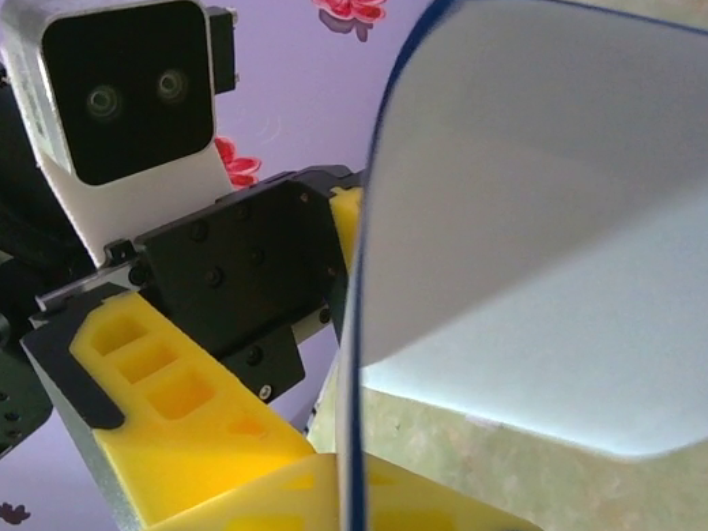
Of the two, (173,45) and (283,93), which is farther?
(283,93)

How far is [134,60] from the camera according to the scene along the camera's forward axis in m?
0.125

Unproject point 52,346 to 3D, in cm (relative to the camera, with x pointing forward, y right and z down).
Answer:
(10.9, -6.4, 1.7)

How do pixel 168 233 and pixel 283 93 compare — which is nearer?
pixel 168 233

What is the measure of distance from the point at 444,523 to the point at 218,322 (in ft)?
0.362

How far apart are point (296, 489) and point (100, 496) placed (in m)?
0.812

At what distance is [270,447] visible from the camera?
91 millimetres

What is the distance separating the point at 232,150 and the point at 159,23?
57.8cm

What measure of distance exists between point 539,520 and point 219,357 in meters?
0.281

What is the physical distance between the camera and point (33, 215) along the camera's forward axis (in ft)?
0.616

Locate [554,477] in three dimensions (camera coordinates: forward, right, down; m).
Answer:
(0.348, 0.130, 0.138)

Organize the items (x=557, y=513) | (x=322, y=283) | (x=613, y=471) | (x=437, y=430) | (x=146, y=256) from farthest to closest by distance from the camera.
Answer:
1. (x=437, y=430)
2. (x=557, y=513)
3. (x=613, y=471)
4. (x=322, y=283)
5. (x=146, y=256)

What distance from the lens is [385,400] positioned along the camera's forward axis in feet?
1.842

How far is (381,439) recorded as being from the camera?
54.2 centimetres

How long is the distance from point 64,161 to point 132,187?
0.86 inches

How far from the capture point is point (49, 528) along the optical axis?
2.380ft

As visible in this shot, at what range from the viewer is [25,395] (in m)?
0.218

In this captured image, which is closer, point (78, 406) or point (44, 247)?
point (78, 406)

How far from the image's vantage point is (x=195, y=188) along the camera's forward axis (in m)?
0.162

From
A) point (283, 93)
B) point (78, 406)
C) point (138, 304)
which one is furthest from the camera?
point (283, 93)

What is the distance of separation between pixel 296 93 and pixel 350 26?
113 millimetres

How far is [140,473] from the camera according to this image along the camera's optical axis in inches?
3.51

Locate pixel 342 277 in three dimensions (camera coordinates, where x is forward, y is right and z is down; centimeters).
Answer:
(17.3, -0.4, 0.4)
